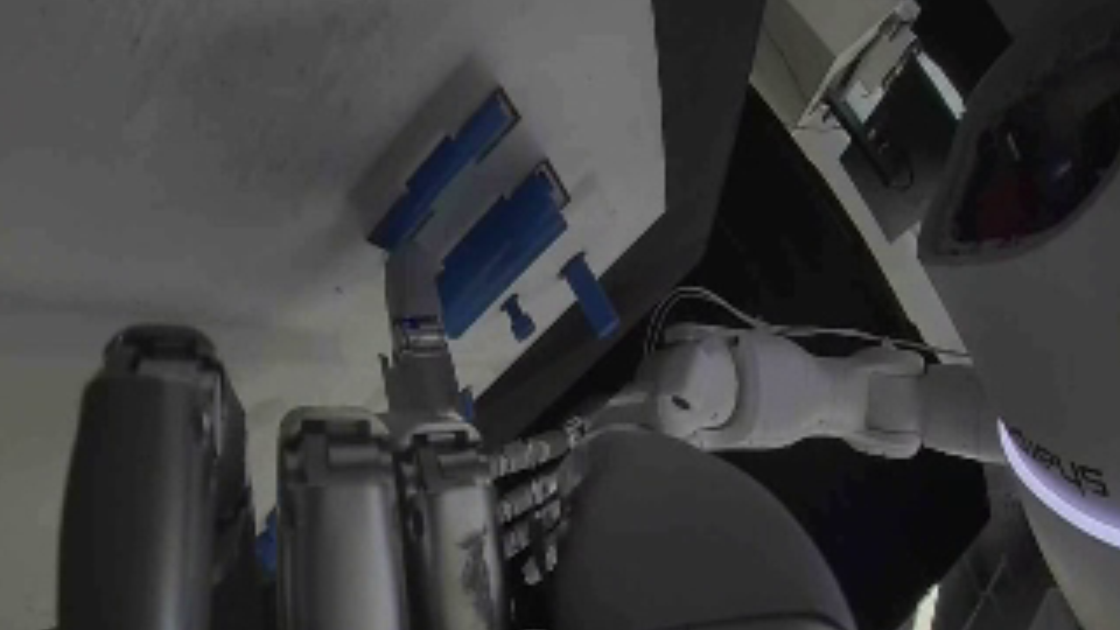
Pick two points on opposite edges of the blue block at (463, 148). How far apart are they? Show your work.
True size ≈ 6.0 cm
Edge pixels: (377, 242), (510, 98)
Apparent size = √((510 − 377)² + (242 − 98)²) = 196 px
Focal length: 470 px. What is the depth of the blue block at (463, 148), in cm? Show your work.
Distance from the camera = focal length × true size / apparent size = 470 × 6.0 / 196 = 14.4 cm
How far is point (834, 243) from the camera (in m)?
1.153
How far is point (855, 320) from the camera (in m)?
1.106
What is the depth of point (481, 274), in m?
0.183
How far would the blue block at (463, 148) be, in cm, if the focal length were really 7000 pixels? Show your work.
Distance from the camera = focal length × true size / apparent size = 7000 × 6.0 / 196 = 214.3 cm
